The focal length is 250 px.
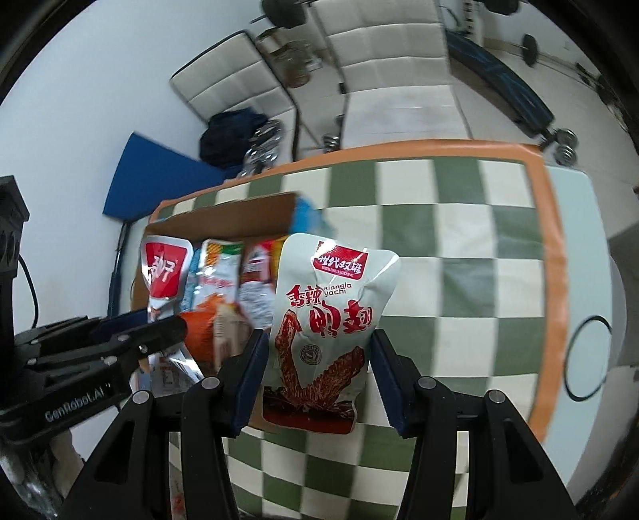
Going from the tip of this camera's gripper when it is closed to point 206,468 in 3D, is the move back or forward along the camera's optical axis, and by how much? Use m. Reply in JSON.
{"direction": "back", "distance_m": 0.089}

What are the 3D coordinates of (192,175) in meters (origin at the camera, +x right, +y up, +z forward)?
(-0.447, 0.344, 0.755)

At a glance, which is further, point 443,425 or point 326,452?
point 326,452

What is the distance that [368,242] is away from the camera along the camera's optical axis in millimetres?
318

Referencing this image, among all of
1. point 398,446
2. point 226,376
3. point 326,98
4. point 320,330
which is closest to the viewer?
point 226,376

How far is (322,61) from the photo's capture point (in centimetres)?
142.2

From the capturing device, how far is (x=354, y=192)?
33.9 cm

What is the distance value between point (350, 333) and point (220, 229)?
0.317 m

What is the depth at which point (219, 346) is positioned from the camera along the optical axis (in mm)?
336

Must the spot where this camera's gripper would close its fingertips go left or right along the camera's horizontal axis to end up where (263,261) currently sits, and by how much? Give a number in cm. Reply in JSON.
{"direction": "left", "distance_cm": 7.3}

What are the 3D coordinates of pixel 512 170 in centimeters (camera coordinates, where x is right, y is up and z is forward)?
(28.2, 14.5, 24.9)

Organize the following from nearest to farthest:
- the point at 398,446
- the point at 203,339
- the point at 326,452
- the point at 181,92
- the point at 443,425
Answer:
the point at 443,425 < the point at 398,446 < the point at 326,452 < the point at 203,339 < the point at 181,92

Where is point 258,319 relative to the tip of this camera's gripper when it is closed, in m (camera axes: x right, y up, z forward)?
(-0.084, -0.031, 0.207)

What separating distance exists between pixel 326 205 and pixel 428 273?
17.3 centimetres

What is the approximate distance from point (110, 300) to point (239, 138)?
0.733 m

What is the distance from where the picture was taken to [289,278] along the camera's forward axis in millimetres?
118

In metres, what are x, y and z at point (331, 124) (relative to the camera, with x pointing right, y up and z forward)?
(0.084, 0.848, 1.243)

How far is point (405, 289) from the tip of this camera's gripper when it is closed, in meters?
0.194

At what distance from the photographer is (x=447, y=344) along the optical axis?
25.7 cm

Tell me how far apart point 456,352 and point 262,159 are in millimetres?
834

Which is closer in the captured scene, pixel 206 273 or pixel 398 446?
pixel 398 446

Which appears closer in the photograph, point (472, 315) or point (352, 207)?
point (472, 315)

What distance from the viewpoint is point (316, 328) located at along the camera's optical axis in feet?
0.373

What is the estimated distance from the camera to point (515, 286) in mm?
232

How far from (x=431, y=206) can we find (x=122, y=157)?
85.4cm

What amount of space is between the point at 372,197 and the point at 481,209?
0.154 meters

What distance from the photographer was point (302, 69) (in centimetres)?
136.8
